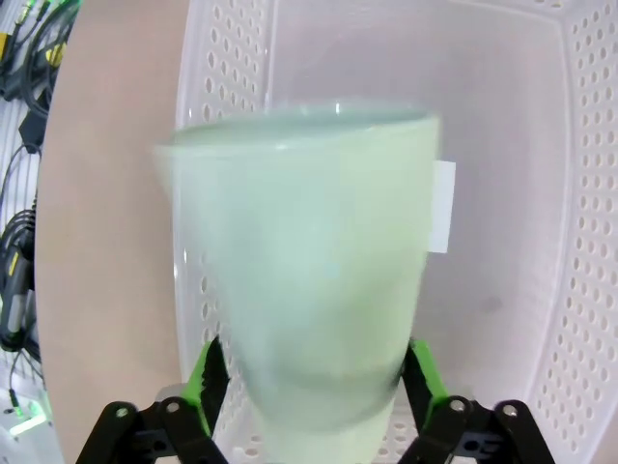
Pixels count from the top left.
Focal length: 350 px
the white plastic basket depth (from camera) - 18.4 cm
